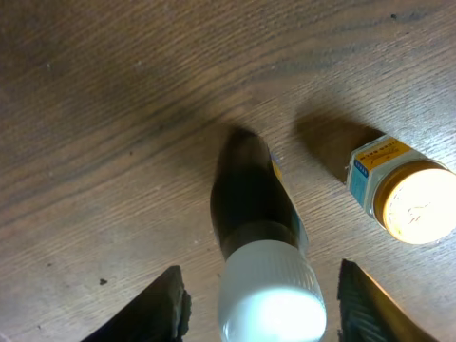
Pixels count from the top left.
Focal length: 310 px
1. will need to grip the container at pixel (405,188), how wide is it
3.6 cm
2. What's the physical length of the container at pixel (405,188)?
6.1 cm
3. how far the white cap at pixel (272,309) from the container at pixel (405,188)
8.9 cm
